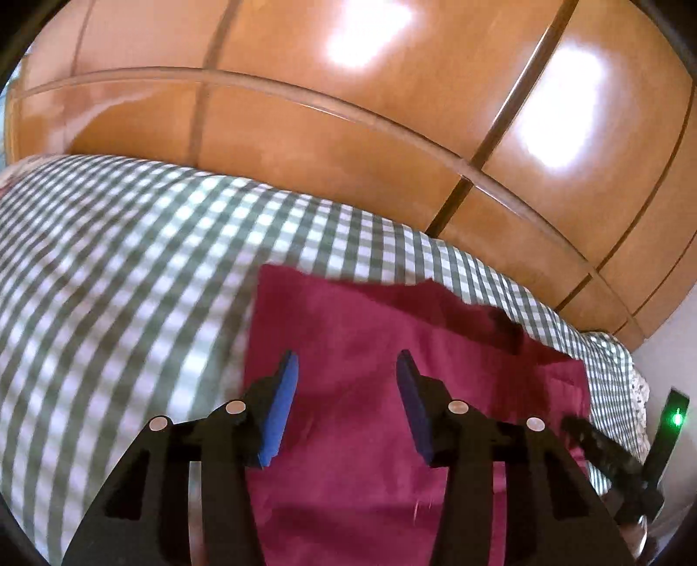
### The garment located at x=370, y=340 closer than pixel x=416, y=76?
Yes

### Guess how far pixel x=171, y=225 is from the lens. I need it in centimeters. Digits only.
21.5

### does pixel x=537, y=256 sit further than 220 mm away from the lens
Yes

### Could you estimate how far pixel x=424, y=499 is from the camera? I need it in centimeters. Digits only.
13.6

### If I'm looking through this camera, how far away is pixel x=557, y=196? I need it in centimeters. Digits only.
31.2

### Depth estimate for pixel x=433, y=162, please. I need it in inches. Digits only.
12.3

